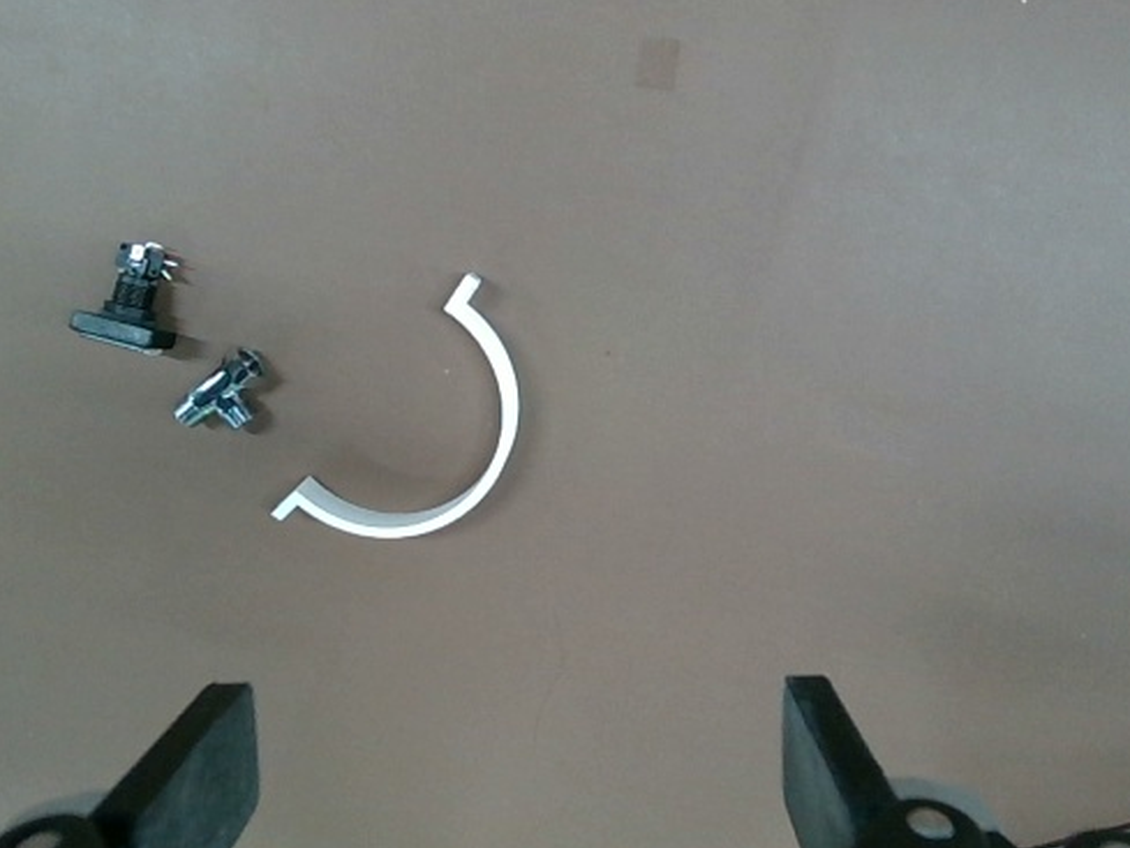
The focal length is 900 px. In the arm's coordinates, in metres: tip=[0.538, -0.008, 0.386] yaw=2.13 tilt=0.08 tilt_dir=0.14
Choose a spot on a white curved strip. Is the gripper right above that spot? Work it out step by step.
White curved strip: at (313, 500)
Going straight down, the gripper lands at: (583, 362)
Gap right in the picture ≈ -0.168 m
Gap up in the picture ≈ -0.081 m
Picture right, in the arm's axes = (cos(yaw), sin(yaw)) = (cos(2.13), sin(2.13)) = (-0.531, 0.848)
Picture up, in the arm's axes = (-sin(yaw), cos(yaw)) = (-0.848, -0.531)
Move = gap right × picture right + gap up × picture up = -0.168 × (-0.531, 0.848) + (-0.081) × (-0.848, -0.531) = (0.158, -0.099) m
Target = tip + move = (0.538, -0.008) + (0.158, -0.099) = (0.696, -0.107) m
Distance to move = √(0.158² + (-0.099)²) = 0.186 m
Lined up (within 0.02 m)? 0.186 ≥ 0.02, so no
